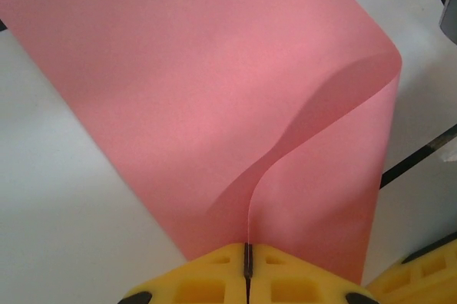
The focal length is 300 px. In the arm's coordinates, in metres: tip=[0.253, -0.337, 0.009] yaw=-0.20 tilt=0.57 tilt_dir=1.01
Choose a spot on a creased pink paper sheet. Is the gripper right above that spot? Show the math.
Creased pink paper sheet: pixel (233, 85)
Going straight down, the gripper lands at: (247, 256)
Error right in the image ≈ -0.005 m
Error up in the image ≈ 0.054 m
Image right, in the arm's axes = (cos(yaw), sin(yaw)) = (cos(-0.20), sin(-0.20)) = (0.980, -0.199)
Image up, in the arm's axes = (-sin(yaw), cos(yaw)) = (0.199, 0.980)
Move = error right · image right + error up · image up = -0.005 · (0.980, -0.199) + 0.054 · (0.199, 0.980) = (0.006, 0.054) m
Goal = tip + move = (0.253, -0.337) + (0.006, 0.054) = (0.259, -0.283) m
Distance to move = √(0.006² + 0.054²) = 0.054 m
Lined up (within 0.02 m)? 0.054 ≥ 0.02, so no
